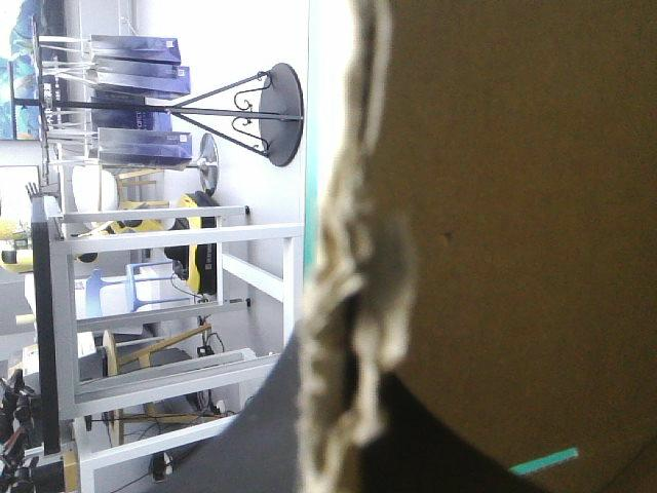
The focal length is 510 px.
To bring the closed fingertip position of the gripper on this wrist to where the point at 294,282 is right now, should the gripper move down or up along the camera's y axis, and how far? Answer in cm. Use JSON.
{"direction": "down", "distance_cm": 31.6}

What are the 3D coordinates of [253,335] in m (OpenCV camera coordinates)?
(-0.495, 0.791, 3.514)

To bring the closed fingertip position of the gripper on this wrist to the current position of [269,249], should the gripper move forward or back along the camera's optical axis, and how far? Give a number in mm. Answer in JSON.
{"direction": "forward", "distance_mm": 3219}

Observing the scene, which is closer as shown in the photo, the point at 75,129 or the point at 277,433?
the point at 277,433

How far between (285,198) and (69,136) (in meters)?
1.56

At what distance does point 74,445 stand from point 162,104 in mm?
2338

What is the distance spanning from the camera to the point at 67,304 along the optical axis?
6.623 ft

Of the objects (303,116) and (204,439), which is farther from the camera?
(303,116)

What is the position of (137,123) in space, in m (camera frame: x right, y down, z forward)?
(-1.298, -0.674, 3.532)

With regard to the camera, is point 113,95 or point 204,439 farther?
point 113,95

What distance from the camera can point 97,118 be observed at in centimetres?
343.7

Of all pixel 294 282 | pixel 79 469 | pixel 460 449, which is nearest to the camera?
pixel 460 449

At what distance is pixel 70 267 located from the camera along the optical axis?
6.935 ft

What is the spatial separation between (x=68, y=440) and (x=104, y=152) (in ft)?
6.44

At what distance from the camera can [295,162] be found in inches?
128.85

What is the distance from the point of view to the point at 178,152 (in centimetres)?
359.7

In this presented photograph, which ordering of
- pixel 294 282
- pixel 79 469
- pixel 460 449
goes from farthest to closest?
1. pixel 294 282
2. pixel 79 469
3. pixel 460 449

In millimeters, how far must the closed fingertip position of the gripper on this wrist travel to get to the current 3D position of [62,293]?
2161

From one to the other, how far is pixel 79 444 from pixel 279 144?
2094mm

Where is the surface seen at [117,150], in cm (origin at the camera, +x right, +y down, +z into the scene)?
(-139.6, -47.7, 344.4)

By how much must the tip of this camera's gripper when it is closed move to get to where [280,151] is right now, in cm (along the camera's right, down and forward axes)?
(-29.8, -50.2, 330.1)

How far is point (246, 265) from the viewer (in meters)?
3.42

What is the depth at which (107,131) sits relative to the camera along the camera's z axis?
11.168 ft

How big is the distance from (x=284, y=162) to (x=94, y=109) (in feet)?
4.32

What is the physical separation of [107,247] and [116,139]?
139.2 centimetres

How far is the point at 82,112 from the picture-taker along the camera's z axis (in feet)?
11.49

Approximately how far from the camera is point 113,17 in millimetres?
4432
